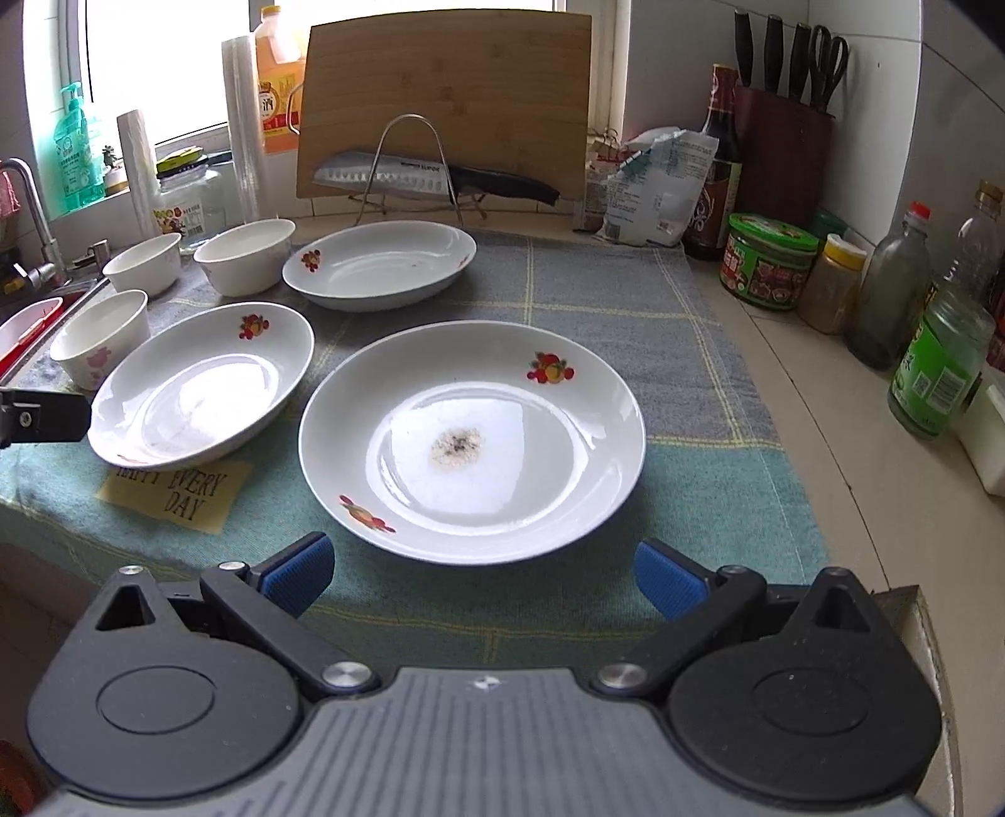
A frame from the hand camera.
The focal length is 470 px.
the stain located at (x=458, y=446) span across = 28 millimetres
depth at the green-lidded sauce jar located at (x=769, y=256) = 374 millimetres
